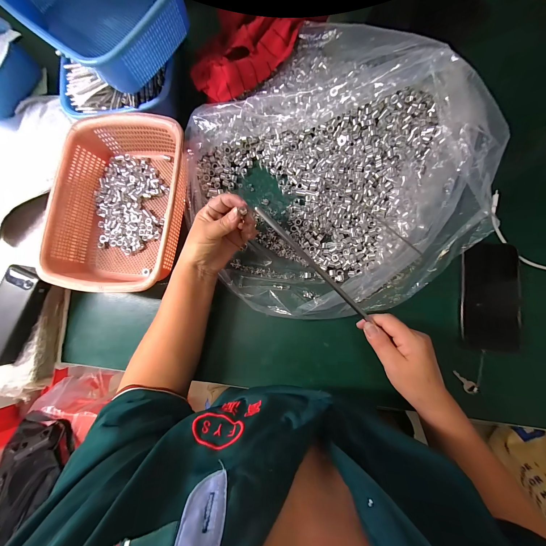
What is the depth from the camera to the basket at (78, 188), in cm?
39.4
